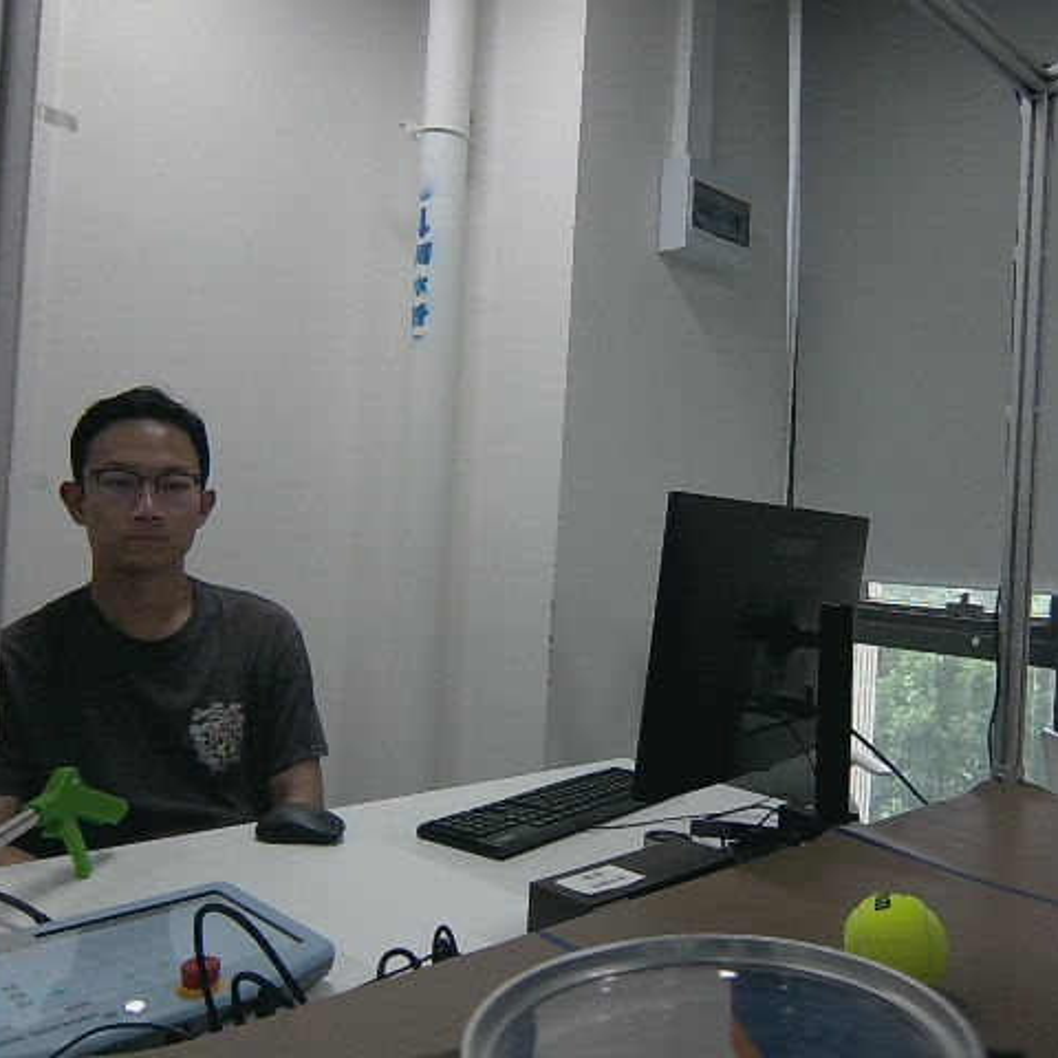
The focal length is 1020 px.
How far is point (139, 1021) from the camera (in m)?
0.73
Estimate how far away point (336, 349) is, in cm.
262.6
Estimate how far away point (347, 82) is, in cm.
260.8
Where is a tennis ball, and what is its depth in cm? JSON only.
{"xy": [893, 926], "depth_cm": 67.5}
